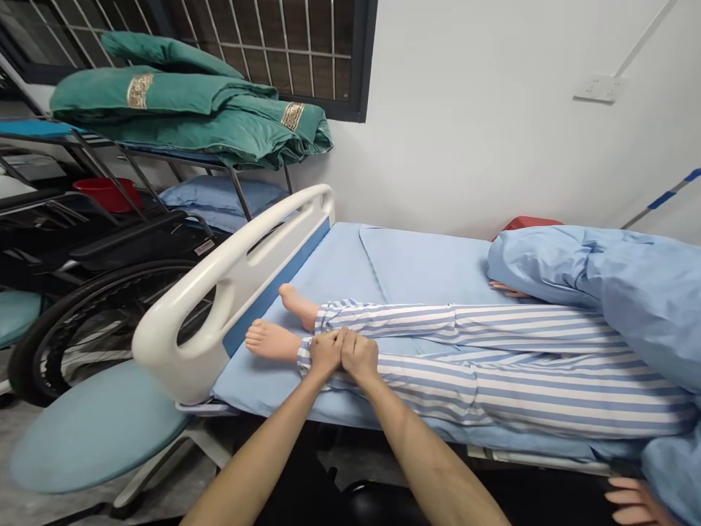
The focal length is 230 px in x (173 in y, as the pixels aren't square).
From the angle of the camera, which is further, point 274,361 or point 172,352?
point 274,361

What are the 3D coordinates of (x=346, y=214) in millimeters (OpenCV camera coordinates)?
(-16, -467, 1688)

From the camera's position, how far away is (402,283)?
0.740 metres

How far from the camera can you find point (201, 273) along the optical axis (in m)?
0.405

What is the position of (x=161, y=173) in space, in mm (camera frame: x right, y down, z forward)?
(-1284, -810, 1739)

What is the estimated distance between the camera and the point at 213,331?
0.459 m

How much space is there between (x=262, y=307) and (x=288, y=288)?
15.4 centimetres

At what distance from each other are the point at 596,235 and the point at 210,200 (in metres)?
1.652

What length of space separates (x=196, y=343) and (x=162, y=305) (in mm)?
132

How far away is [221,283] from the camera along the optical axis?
0.474 m

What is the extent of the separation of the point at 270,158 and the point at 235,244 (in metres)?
0.783

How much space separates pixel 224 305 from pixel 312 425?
0.632m

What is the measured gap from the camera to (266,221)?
20.91 inches

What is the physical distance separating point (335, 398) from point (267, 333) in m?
0.221

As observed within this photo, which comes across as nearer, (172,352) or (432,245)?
(172,352)

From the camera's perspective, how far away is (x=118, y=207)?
5.216ft

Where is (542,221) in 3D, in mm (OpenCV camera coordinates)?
(1249, -350, 1336)

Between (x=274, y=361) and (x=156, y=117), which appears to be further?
(x=156, y=117)

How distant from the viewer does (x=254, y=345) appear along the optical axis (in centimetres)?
42.3

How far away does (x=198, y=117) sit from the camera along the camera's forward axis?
33.63 inches

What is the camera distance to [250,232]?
1.614 ft

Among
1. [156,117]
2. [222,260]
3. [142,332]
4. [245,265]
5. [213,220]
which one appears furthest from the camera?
[213,220]

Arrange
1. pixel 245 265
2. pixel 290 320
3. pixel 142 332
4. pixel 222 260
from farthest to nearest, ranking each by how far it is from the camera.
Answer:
1. pixel 290 320
2. pixel 245 265
3. pixel 222 260
4. pixel 142 332
